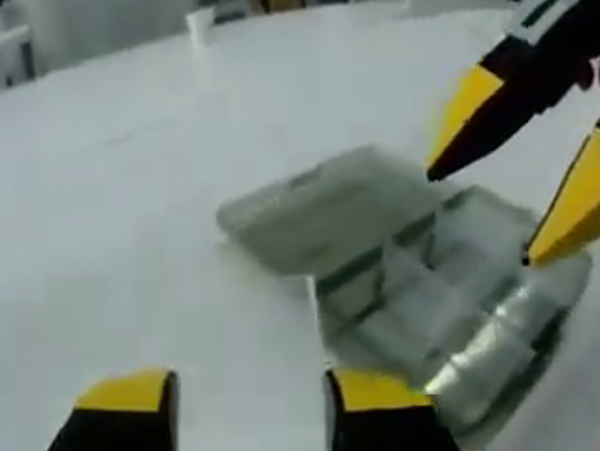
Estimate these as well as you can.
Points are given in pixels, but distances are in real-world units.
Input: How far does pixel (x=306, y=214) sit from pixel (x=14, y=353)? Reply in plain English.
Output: I'd say 25.1 cm.
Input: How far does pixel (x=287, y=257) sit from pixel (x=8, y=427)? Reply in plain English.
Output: I'd say 22.4 cm.
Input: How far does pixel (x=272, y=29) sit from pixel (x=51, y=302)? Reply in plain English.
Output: I'd say 91.9 cm.
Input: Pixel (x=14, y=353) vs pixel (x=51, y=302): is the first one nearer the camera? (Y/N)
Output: Y
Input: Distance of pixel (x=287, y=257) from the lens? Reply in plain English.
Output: Around 27.2 cm.
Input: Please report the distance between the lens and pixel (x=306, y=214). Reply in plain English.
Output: Somewhere near 31.8 cm.
